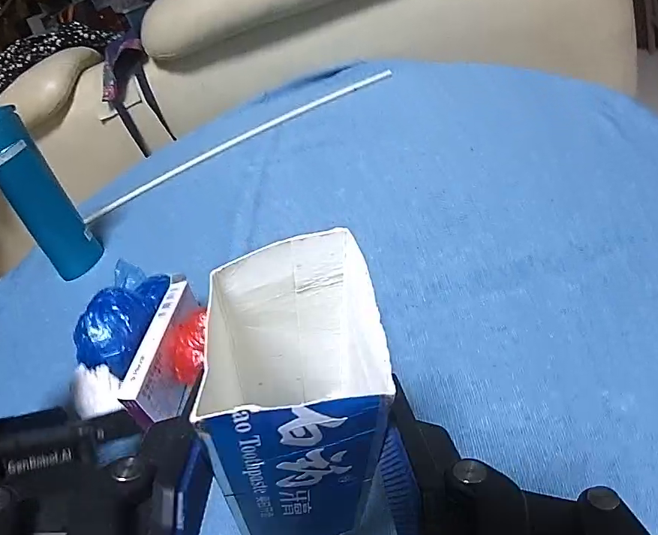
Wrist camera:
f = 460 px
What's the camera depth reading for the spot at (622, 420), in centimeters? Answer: About 18.7 cm from the camera.
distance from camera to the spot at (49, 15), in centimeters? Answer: Estimated at 276.0 cm.
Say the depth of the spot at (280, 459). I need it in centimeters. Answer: Its depth is about 9.3 cm.
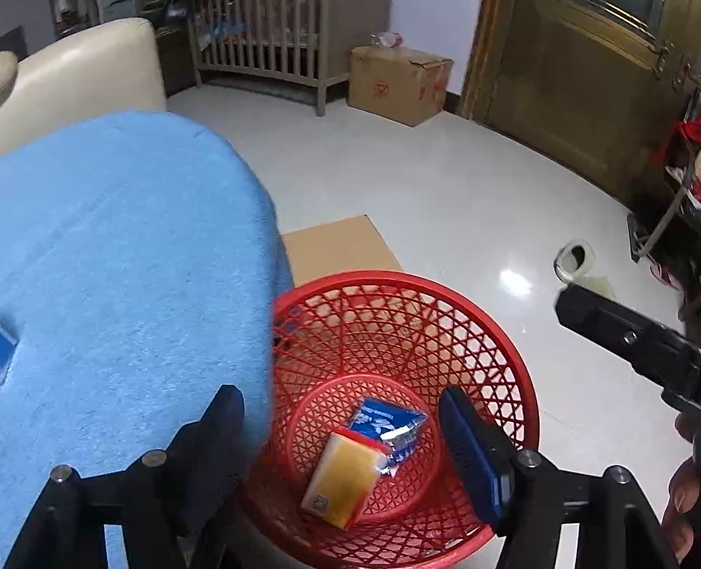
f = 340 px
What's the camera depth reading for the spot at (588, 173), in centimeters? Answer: About 164.9 cm from the camera.
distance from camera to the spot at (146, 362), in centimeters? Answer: Estimated at 17.8 cm.
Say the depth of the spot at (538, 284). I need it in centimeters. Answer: Its depth is about 107.8 cm.
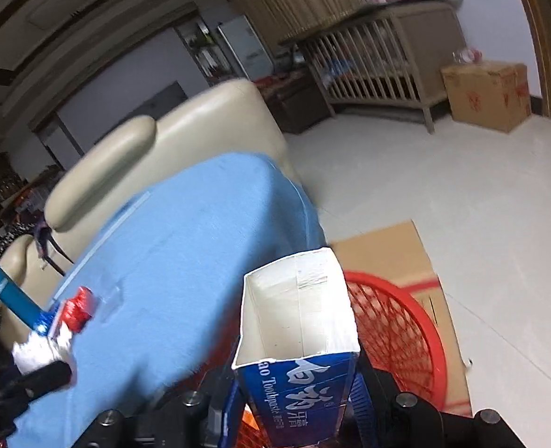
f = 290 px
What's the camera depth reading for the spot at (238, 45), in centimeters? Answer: About 390.8 cm from the camera.
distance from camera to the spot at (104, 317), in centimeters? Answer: Estimated at 37.3 cm.
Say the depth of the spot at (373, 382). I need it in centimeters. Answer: Its depth is about 7.6 cm.
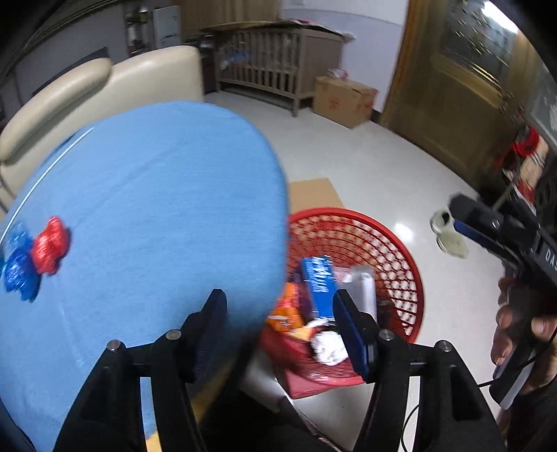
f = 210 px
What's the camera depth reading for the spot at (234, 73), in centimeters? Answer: About 175.1 cm from the camera.
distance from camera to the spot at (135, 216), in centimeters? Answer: Estimated at 22.7 cm.
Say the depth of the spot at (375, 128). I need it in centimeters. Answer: Its depth is about 173.3 cm.
